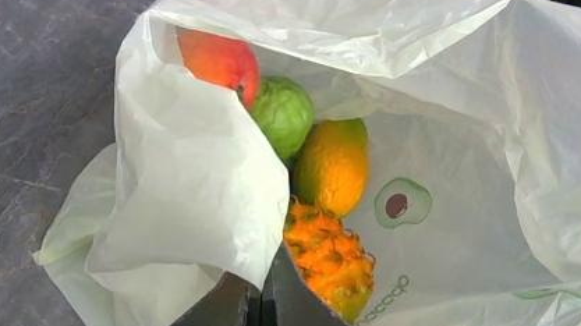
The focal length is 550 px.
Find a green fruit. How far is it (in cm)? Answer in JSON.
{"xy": [283, 106], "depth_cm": 38.0}
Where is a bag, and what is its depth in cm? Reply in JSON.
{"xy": [541, 124], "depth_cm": 26.7}
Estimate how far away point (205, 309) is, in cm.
9.6
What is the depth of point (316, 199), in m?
0.40
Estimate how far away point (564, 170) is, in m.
0.27
